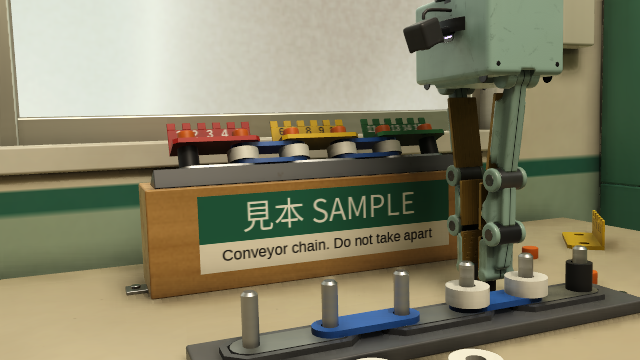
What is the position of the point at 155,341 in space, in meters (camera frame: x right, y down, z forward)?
(-0.132, 0.129, 0.452)

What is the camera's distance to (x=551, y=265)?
652mm

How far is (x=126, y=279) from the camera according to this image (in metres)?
0.644

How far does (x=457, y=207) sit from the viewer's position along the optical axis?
1.831ft

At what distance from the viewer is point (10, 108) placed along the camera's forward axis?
71.0 cm

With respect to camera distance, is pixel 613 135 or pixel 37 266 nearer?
pixel 37 266

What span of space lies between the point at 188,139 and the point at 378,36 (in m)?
0.444

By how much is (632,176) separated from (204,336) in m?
0.821

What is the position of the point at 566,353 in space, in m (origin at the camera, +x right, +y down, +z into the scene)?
(0.177, 0.125, 0.406)

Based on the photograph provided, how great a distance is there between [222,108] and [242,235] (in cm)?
29.9

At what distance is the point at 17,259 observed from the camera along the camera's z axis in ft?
2.278

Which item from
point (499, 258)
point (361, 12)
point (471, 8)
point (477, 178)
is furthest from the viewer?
point (361, 12)

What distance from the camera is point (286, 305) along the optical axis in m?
0.533

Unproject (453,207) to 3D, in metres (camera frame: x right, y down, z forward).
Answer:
(0.162, 0.033, 0.686)

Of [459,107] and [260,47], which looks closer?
[459,107]

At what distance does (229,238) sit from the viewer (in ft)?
1.921

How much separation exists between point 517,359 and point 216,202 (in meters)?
0.321

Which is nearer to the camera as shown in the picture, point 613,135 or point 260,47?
point 260,47

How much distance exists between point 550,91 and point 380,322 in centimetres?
71.5

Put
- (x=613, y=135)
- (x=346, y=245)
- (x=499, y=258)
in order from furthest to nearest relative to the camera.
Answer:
1. (x=613, y=135)
2. (x=346, y=245)
3. (x=499, y=258)

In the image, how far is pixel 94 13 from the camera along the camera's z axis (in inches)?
29.91

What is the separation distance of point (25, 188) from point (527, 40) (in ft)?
1.940

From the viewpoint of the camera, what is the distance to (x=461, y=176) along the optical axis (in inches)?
21.80
